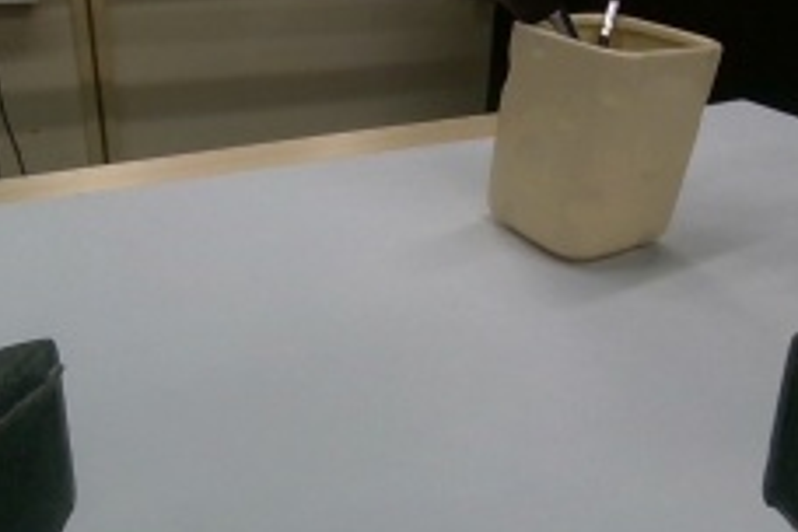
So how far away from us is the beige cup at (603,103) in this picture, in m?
0.348
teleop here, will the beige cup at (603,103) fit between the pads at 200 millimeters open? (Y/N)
Y
